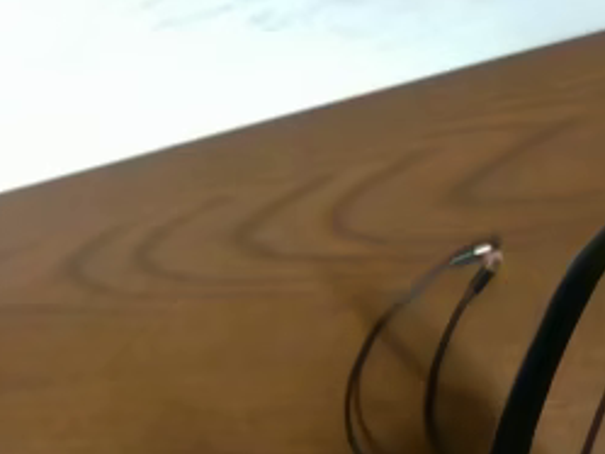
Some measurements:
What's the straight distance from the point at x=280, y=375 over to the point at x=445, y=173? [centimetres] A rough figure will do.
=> About 20 centimetres apart.
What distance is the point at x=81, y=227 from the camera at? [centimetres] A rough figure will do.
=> Maybe 81 centimetres.
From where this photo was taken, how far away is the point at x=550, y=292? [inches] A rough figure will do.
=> The camera is 20 inches from the point at x=550, y=292.
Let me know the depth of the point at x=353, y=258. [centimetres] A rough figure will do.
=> Depth: 62 centimetres.
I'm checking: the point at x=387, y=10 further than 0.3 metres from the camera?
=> Yes.
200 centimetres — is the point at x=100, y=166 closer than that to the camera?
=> Yes.
